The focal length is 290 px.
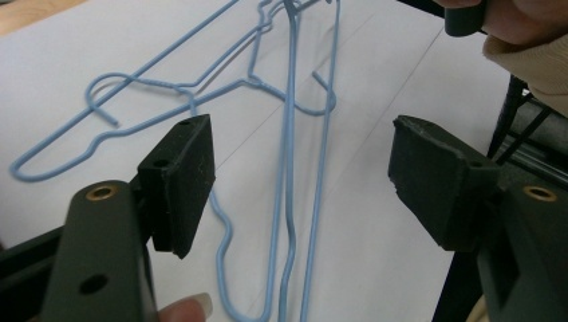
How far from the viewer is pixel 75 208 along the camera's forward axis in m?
0.068

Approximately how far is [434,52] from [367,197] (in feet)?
0.808

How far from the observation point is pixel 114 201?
7.1cm

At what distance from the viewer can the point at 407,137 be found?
0.338 feet

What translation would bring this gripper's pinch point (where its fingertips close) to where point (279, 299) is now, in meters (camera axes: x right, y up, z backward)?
(-0.008, -0.101, -0.094)

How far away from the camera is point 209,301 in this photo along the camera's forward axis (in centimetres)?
19.1

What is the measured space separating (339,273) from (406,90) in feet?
0.741

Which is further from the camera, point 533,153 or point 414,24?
point 533,153

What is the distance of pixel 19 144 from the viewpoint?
0.816 feet

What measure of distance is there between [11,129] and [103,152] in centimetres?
8.7

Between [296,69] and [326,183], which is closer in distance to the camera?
[326,183]

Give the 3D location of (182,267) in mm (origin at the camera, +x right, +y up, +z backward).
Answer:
(-73, -76, -207)

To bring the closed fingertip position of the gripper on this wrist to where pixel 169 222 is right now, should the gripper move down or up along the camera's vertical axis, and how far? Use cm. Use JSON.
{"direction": "down", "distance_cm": 2.1}

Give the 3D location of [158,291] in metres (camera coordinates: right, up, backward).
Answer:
(-0.086, -0.089, -0.198)

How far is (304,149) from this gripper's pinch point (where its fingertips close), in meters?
0.169

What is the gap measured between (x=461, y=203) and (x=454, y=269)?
0.184 meters

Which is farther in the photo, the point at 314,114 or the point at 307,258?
the point at 314,114

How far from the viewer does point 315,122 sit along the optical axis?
29.5 centimetres

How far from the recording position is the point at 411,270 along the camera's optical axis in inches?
8.74

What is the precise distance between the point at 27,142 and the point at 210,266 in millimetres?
198

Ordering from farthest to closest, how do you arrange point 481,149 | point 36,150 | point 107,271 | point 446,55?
point 446,55
point 481,149
point 36,150
point 107,271

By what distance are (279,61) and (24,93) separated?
25.9 cm

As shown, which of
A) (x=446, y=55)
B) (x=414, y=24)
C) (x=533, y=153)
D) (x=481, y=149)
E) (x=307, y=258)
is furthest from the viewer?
(x=533, y=153)

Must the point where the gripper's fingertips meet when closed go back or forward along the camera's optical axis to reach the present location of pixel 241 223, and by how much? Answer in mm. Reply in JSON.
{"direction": "forward", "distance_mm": 122}

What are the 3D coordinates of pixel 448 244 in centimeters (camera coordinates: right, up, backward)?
(4.8, -2.5, -8.5)

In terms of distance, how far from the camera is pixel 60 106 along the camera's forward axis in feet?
0.902

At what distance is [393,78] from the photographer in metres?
0.344
